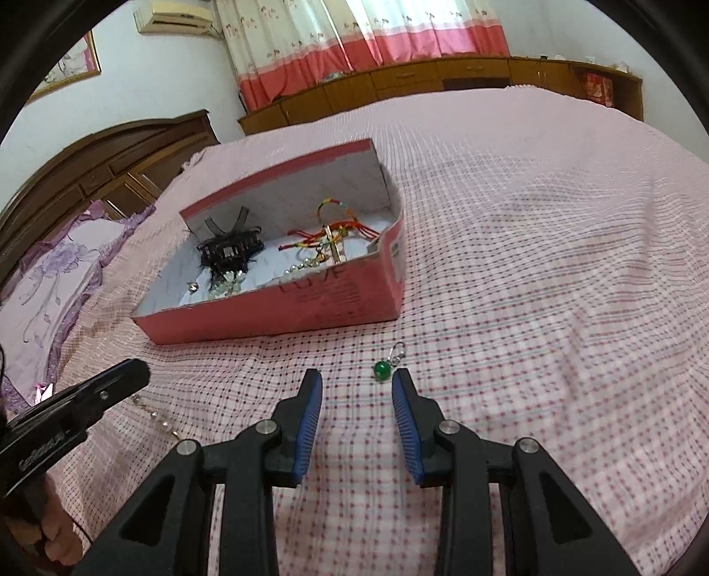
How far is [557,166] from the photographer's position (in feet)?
0.72

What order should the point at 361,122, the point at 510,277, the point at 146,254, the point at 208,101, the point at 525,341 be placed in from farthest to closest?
the point at 208,101, the point at 361,122, the point at 146,254, the point at 510,277, the point at 525,341

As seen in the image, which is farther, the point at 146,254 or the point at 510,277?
the point at 146,254

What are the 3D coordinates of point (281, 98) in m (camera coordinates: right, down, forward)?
(-0.607, -1.683, 1.644)

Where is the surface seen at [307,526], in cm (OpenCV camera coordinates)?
(-2.2, 9.8, 9.3)

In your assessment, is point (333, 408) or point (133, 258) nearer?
point (333, 408)

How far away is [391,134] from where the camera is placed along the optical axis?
0.47 meters

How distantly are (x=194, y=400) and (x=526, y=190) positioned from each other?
1.086 feet

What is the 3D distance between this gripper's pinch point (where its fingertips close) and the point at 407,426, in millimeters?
44

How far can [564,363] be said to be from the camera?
0.343 ft

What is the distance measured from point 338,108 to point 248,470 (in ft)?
7.37

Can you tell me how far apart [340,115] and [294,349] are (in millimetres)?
1106

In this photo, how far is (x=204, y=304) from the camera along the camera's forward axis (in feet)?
0.56

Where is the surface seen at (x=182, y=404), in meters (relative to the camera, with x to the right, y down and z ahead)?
(-0.129, 0.070, 0.162)

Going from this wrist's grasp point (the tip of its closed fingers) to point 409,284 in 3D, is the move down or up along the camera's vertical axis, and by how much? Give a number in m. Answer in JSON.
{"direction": "up", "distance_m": 0.054}

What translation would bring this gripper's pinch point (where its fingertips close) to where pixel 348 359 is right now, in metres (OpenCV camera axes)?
(-0.006, -0.008, 0.027)

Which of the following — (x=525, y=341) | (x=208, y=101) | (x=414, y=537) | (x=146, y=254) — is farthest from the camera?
(x=208, y=101)

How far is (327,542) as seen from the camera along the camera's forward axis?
8.6 cm

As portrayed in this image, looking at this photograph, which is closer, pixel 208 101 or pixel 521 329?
pixel 521 329

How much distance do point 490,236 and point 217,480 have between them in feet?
0.70

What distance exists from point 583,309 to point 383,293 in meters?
0.12

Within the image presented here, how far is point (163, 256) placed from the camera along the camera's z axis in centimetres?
41.6

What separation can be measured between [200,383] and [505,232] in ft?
0.83

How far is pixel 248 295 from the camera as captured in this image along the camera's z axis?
16.0cm

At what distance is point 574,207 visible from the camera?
17.0 cm

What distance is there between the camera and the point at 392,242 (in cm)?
15.6

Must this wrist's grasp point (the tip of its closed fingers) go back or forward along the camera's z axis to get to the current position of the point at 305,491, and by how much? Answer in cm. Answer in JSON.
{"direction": "back", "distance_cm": 2.3}
